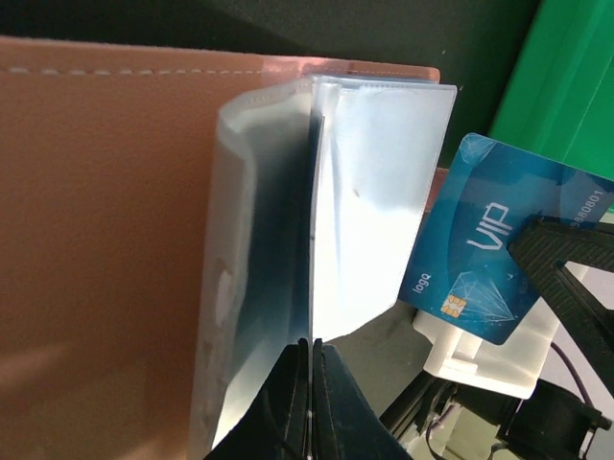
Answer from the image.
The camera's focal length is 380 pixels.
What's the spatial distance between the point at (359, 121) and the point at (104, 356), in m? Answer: about 0.085 meters
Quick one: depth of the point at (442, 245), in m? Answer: about 0.162 meters
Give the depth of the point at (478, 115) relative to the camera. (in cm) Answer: about 20.2 centimeters
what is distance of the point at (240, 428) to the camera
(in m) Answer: about 0.055 meters
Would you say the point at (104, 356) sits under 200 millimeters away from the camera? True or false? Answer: true
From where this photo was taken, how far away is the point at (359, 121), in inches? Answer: about 4.1 inches
